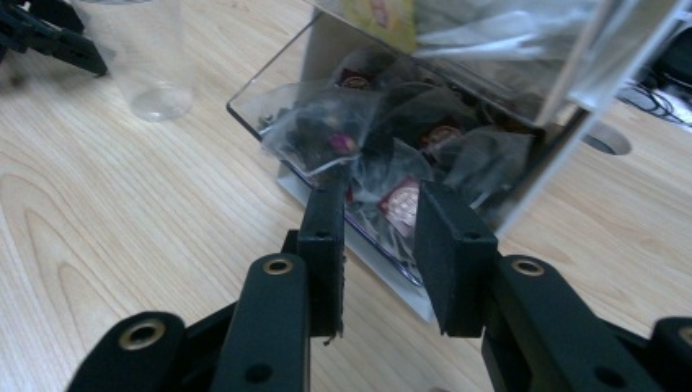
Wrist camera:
Seen from the camera, of the dispenser at (343,49) and the sachet at (400,200) the further one is the dispenser.
Seen from the camera, of pixel (108,268) and pixel (621,208) the further one is pixel (621,208).
Seen from the camera, of pixel (470,334) and pixel (164,35) the further one is pixel (164,35).
Seen from the camera, of pixel (226,177) and pixel (617,169) the further one is pixel (617,169).
By my estimate, pixel (147,141) is 260 mm from the camera.
Between the sachet at (400,200) and the dispenser at (343,49), the distance is 98 mm.
